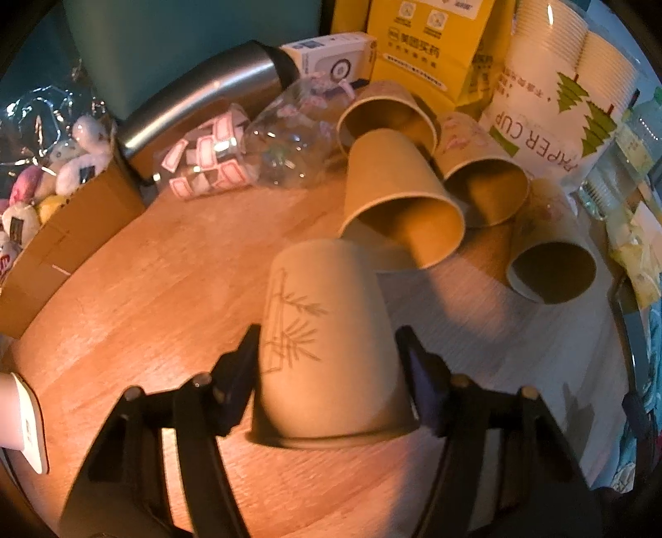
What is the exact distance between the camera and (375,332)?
0.293 feet

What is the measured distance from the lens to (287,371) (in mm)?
77

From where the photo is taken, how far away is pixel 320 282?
9.7 centimetres

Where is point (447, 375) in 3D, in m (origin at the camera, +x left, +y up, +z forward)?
(-0.042, -0.037, 0.076)

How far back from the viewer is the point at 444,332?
145 mm

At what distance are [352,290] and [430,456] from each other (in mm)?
117

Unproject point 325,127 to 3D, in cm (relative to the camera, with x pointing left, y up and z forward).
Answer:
(0.2, 9.8, 15.6)

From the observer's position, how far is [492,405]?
61mm

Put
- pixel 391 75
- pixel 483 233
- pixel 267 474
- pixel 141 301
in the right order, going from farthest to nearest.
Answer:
pixel 391 75 → pixel 483 233 → pixel 141 301 → pixel 267 474

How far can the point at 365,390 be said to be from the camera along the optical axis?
0.237 ft

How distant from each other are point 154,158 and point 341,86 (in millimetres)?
160

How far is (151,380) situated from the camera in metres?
0.124

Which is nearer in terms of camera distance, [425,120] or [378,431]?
[378,431]

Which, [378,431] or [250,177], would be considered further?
[250,177]

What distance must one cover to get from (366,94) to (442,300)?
154mm

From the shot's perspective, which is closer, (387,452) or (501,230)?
(387,452)

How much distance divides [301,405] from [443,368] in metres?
0.051

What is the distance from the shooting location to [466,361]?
0.449 feet

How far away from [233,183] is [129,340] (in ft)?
0.448

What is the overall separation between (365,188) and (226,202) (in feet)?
0.392

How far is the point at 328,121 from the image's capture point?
0.521 ft

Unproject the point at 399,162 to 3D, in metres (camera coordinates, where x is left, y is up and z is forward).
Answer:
(-0.037, 0.055, 0.119)

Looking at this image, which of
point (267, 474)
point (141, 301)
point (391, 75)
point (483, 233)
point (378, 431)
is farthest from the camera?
point (391, 75)
